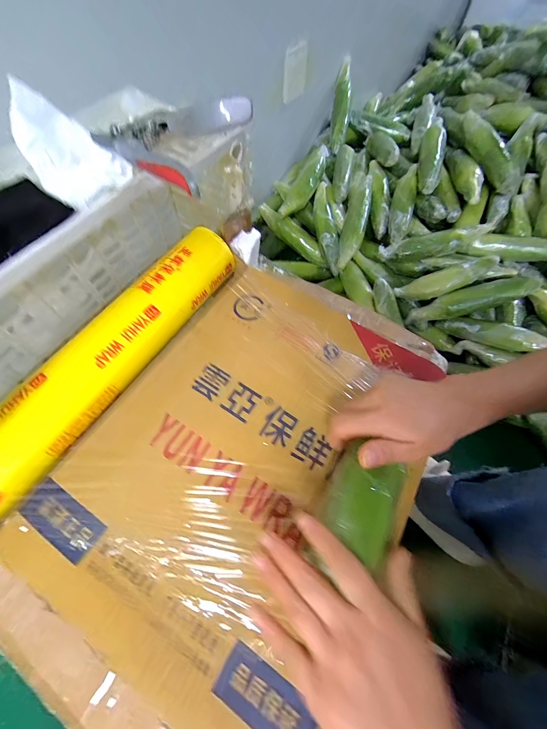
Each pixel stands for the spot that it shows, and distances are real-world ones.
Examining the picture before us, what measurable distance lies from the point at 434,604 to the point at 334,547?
417 mm

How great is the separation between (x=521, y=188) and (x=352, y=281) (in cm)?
44.3

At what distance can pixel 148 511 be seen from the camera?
27.7 centimetres

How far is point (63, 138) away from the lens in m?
0.258

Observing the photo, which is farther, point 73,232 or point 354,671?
point 73,232

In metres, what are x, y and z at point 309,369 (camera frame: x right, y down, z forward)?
(0.046, 0.006, 0.356)

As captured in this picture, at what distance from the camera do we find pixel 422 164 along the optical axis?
697 mm

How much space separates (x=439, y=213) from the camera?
67.3 cm

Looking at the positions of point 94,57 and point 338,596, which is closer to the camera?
point 338,596

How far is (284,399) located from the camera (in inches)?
13.27

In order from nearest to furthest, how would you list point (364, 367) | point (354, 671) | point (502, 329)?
point (354, 671), point (364, 367), point (502, 329)

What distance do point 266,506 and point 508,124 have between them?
110.1 centimetres

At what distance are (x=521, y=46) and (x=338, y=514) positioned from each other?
58.22 inches

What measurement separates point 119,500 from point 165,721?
16.6cm

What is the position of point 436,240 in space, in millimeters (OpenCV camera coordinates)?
(377, -288, 652)

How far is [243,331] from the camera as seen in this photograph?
37.4cm

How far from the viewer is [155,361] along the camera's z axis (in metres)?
0.361

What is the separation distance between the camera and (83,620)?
0.237 meters

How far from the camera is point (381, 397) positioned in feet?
0.870

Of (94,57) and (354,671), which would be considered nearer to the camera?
(354,671)

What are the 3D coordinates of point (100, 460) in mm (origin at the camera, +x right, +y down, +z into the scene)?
(-179, 99, 291)

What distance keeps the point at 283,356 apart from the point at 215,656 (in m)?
0.290

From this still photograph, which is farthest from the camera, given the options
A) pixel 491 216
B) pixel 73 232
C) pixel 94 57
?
pixel 94 57
